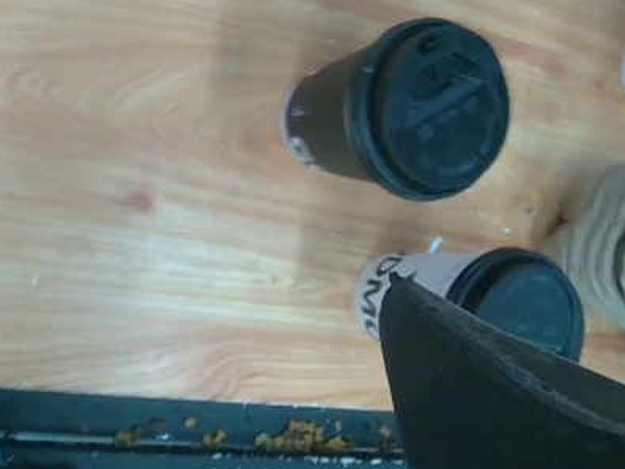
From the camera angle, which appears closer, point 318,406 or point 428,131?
point 428,131

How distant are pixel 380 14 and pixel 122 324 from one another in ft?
0.86

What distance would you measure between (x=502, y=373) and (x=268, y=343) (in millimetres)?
349

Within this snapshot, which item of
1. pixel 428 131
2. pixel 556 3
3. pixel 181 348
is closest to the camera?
pixel 428 131

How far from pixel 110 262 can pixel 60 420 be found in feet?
0.33

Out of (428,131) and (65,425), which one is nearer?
(428,131)

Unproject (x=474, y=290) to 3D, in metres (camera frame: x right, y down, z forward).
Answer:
(0.080, 0.028, 0.368)

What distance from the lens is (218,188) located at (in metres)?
0.41

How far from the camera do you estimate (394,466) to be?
19.71 inches

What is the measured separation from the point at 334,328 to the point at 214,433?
105 mm

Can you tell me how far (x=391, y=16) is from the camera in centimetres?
46.3

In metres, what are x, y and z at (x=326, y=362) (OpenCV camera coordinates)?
(0.007, 0.085, 0.464)

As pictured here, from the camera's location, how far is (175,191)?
1.312ft

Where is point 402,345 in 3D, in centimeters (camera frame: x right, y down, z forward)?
(1.7, 2.2, 14.0)

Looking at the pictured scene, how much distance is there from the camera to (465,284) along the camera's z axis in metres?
0.37

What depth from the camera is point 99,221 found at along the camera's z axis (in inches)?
14.90

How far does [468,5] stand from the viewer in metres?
0.49

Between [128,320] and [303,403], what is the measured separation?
0.442 feet

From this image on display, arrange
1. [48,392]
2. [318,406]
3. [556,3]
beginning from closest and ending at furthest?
1. [48,392]
2. [318,406]
3. [556,3]

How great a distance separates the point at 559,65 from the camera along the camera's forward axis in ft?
1.77

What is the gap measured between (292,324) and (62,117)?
196 mm

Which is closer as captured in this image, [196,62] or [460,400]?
[460,400]

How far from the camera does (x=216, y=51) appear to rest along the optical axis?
40.4 centimetres
